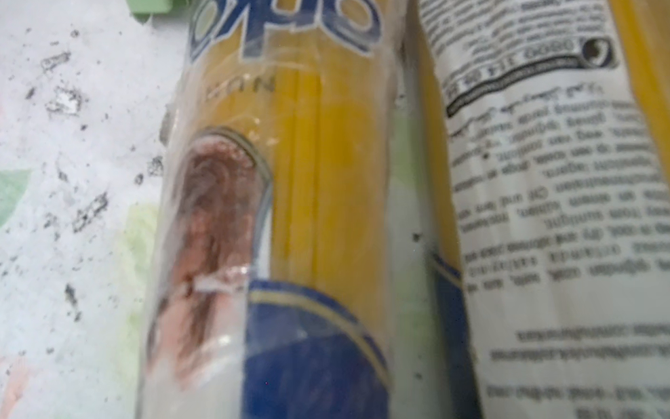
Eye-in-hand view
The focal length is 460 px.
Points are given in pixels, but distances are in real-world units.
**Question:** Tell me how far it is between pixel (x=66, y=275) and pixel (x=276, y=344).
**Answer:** 3.0 inches

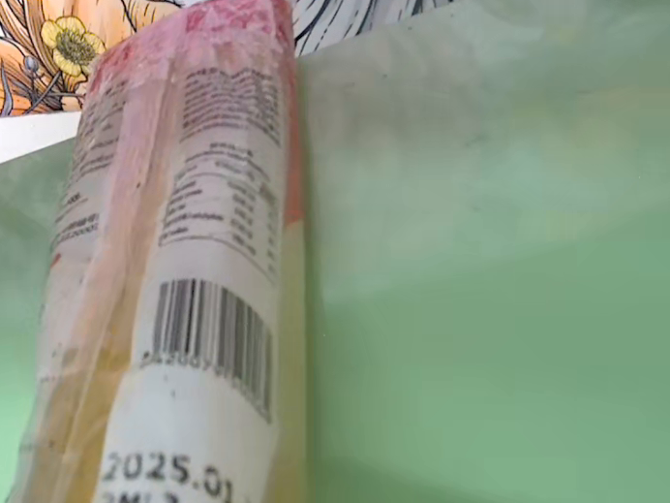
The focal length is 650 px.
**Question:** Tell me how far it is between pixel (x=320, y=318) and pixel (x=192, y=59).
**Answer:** 3.4 inches

